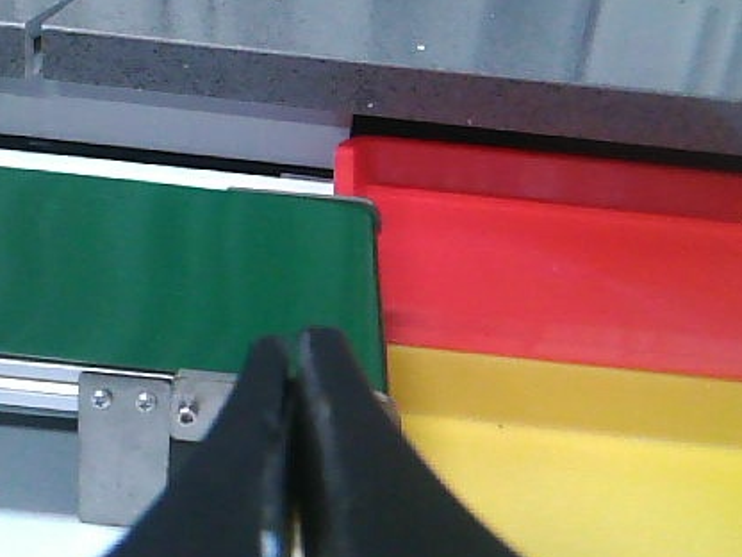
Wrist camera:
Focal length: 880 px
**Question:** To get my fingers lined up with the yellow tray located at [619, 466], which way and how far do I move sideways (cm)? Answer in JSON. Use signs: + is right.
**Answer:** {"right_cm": 13.8}

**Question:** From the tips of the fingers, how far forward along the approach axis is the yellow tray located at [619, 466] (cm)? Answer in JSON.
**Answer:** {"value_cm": 21.5}

